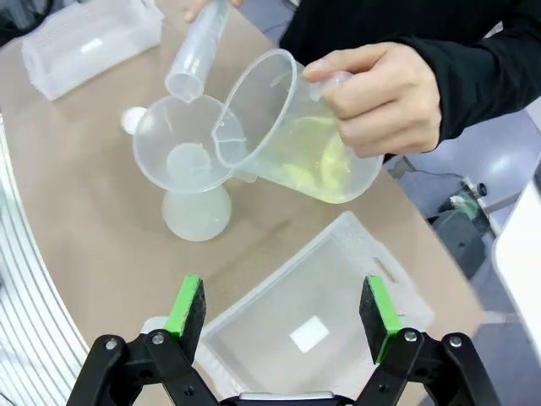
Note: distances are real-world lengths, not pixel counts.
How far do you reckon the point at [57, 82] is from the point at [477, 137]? 258.6 cm.
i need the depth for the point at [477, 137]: 200.8 cm.
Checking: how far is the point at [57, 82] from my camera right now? 45.3 cm.
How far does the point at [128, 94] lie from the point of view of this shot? 51.3 cm.
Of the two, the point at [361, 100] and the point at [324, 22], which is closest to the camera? The point at [361, 100].
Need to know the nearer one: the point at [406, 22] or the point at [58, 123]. The point at [406, 22].
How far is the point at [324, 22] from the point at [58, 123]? 54.1 cm.
